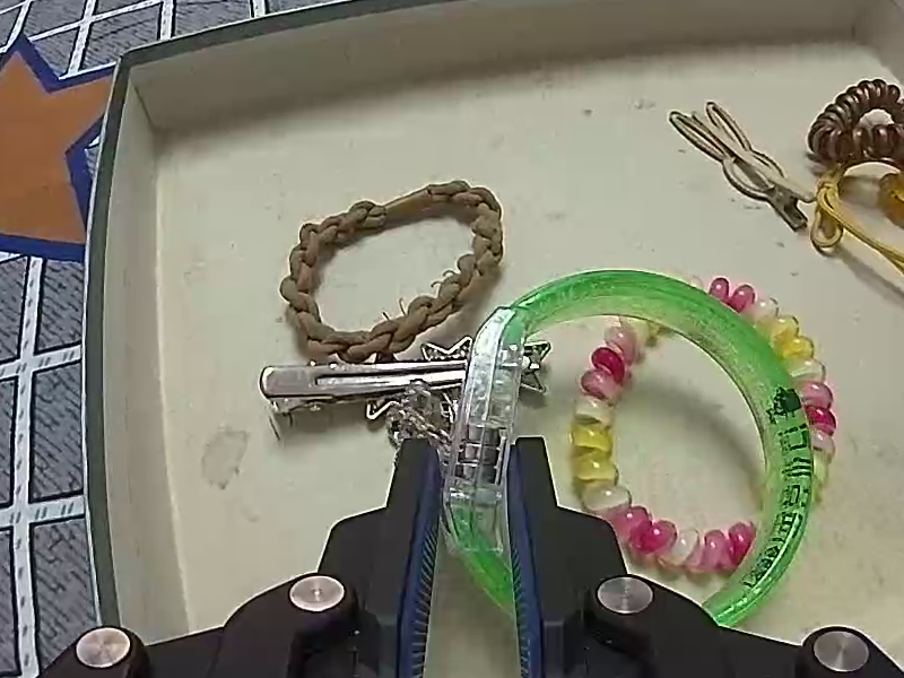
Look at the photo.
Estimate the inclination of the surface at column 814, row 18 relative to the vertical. Roughly 14 deg
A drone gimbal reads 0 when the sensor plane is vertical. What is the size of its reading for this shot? Roughly 60 deg
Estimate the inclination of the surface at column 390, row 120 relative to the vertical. Roughly 88 deg
